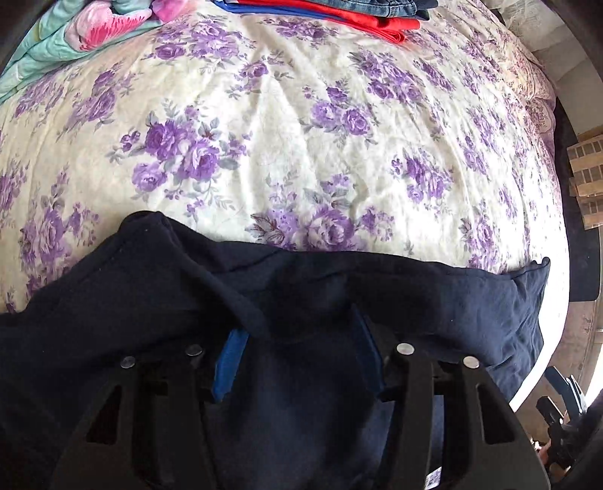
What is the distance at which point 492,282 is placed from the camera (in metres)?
0.157

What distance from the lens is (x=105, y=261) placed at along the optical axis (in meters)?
0.087

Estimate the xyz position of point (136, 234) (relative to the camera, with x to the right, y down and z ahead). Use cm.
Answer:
(-7.9, -0.6, 9.2)

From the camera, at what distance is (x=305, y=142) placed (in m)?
0.131

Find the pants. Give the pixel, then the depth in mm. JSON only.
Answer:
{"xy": [301, 301], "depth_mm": 118}

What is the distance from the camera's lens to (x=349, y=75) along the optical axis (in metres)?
0.146

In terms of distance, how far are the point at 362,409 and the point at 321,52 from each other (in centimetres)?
26.5

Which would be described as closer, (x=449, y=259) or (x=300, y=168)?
(x=300, y=168)

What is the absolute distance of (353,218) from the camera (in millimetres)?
135

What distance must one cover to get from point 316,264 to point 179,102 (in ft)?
0.429

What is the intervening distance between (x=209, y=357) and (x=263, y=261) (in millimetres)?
54

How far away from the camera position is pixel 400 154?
0.495ft

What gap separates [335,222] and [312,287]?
0.129 ft

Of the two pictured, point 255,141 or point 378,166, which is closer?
point 255,141

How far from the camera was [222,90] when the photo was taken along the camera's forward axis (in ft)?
0.387

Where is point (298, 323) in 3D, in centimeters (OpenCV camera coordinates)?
(-0.1, 3.8, 11.3)

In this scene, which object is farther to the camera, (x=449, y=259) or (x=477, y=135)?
(x=477, y=135)

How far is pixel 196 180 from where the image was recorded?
0.111 metres
